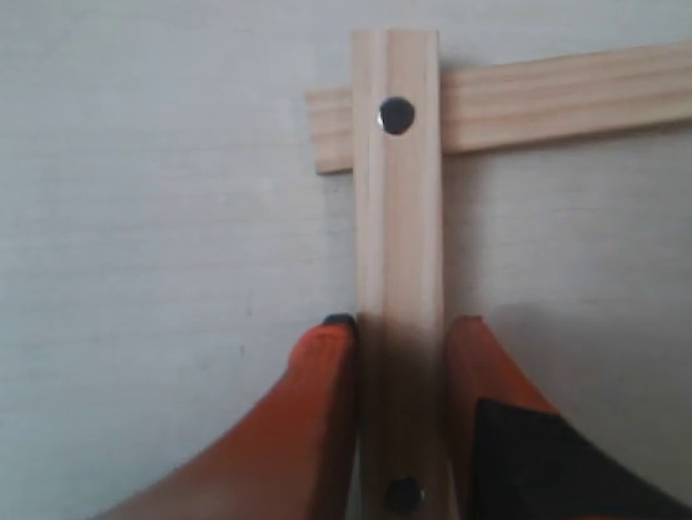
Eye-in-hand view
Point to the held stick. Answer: x=398, y=287
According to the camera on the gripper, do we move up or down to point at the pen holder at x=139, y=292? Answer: can't see any pen holder
